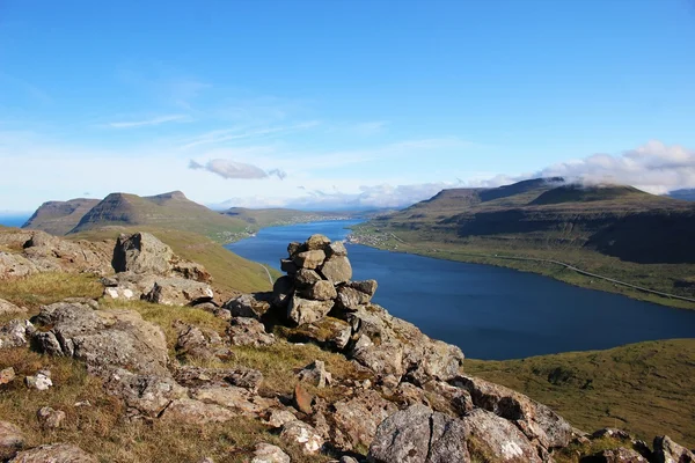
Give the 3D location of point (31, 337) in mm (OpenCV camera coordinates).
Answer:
(-13433, 4510, 16984)

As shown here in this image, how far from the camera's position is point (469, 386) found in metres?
24.3

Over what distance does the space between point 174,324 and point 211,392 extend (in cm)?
1170

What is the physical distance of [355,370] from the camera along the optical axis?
2445cm

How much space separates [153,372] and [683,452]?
2437 centimetres

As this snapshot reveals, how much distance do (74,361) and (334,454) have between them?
35.1ft

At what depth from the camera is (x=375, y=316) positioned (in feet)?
110

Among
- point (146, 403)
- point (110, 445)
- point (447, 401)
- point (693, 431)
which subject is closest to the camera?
point (110, 445)

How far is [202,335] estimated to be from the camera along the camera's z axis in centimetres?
2425

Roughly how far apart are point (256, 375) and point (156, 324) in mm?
8405

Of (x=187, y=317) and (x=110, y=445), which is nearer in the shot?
(x=110, y=445)

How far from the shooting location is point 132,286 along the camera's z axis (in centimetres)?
3306

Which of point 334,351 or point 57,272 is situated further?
point 57,272

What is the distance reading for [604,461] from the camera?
17984 millimetres

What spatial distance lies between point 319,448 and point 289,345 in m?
13.7

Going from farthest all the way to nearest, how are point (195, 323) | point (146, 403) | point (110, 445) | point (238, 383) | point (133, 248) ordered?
1. point (133, 248)
2. point (195, 323)
3. point (238, 383)
4. point (146, 403)
5. point (110, 445)

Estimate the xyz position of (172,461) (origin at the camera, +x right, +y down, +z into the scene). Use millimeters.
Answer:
(-4734, 6202, 10766)

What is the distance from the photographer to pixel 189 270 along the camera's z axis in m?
44.2

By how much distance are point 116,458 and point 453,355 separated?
30838mm

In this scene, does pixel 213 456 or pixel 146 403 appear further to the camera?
pixel 146 403

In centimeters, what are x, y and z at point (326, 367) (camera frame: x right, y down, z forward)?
(-127, 809, 2372)

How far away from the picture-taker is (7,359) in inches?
598

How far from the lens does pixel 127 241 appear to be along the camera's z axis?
45781 millimetres
